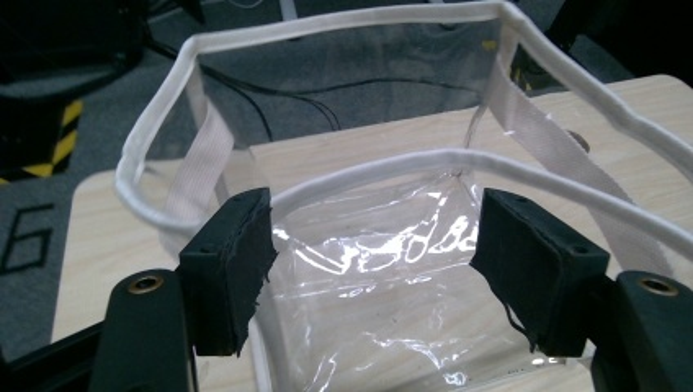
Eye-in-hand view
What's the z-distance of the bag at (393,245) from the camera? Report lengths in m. 0.337 m
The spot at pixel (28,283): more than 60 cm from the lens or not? Yes
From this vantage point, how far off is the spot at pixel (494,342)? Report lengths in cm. 29.6 cm
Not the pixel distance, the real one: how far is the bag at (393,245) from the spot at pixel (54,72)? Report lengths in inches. 64.8 in
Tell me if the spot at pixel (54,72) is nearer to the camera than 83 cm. No
